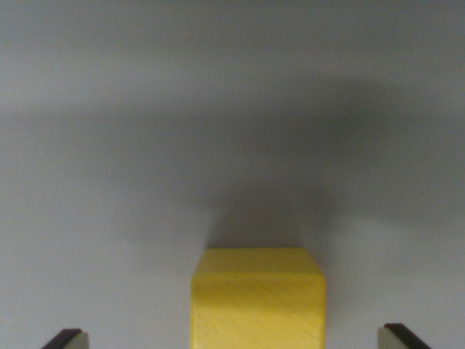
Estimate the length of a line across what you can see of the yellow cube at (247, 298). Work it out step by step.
Real size: about 4.3 cm
Edge pixels: (191, 298), (325, 298)
Apparent size = 325 - 191 = 134 px
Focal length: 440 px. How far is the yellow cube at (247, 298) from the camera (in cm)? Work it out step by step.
Depth = focal length * real size / apparent size = 440 * 4.3 / 134 = 14.1 cm
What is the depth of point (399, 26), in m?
0.18
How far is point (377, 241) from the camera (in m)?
0.19
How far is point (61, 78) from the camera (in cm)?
18.2
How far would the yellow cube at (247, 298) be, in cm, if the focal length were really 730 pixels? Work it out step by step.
Depth = focal length * real size / apparent size = 730 * 4.3 / 134 = 23.4 cm
